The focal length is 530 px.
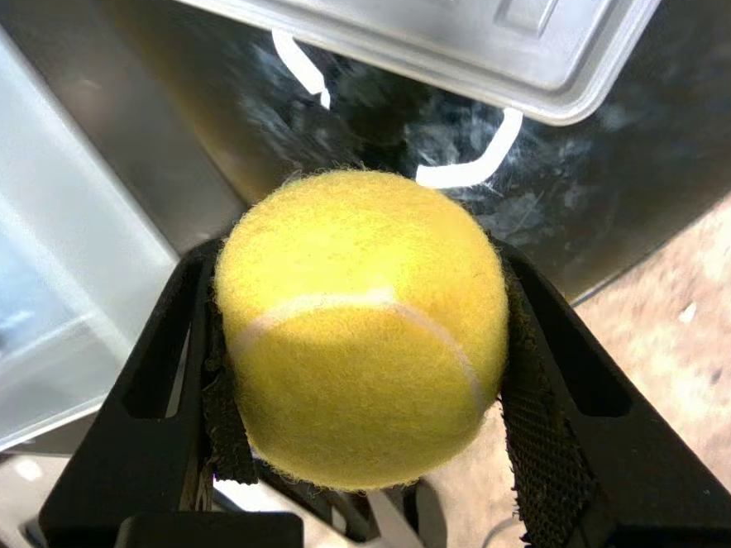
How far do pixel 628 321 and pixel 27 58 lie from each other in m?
0.777

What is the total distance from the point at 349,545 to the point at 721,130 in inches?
23.31

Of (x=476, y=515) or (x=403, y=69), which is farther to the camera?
(x=476, y=515)

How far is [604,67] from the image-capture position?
0.673 feet

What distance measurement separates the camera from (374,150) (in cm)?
23.7

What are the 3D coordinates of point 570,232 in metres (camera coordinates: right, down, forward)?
(0.090, -0.019, 0.251)

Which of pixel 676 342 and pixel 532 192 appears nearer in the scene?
pixel 532 192

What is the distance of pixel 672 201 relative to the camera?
24.1 cm

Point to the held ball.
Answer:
[360,325]

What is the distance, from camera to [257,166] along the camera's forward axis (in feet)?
0.800

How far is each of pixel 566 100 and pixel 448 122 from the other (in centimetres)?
4.5

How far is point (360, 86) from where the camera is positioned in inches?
8.78

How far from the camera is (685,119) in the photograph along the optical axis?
22.2cm

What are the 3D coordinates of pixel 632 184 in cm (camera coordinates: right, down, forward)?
(11.1, -3.8, 23.8)

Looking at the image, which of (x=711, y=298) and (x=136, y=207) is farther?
(x=711, y=298)

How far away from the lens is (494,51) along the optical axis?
0.701 ft

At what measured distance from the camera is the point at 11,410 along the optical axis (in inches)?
10.28

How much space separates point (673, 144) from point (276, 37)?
16.6cm
